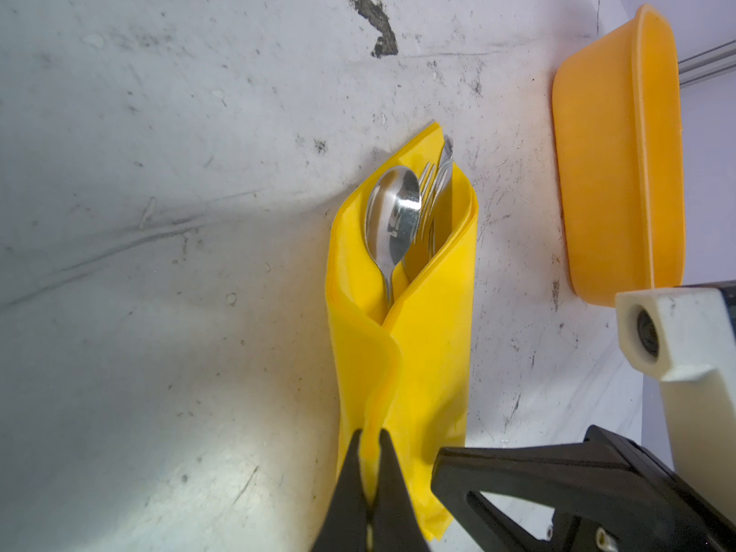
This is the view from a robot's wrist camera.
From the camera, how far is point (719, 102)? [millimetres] 504
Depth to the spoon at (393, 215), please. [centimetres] 14.6
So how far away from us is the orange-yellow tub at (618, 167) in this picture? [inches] 9.5
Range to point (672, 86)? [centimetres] 30.9
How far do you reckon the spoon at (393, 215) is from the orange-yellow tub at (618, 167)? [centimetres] 21.7
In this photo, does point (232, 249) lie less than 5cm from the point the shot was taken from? Nope.
